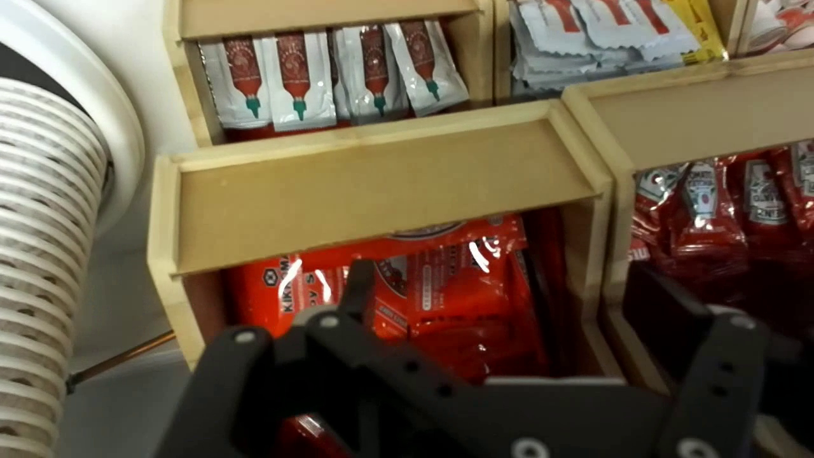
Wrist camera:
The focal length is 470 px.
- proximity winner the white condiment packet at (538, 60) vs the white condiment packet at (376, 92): the white condiment packet at (538, 60)
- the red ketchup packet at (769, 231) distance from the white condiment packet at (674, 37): 11.1 cm
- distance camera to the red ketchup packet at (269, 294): 18.6 cm
